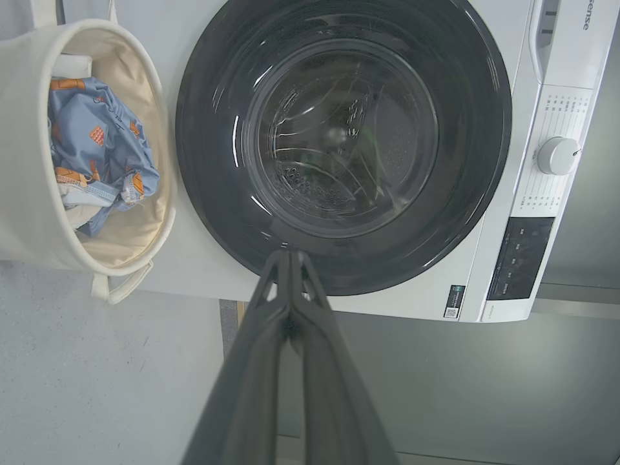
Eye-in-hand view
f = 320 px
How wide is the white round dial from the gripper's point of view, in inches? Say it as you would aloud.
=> Two inches.
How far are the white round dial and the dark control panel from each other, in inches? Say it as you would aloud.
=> Seven inches.
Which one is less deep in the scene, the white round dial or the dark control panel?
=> The white round dial.
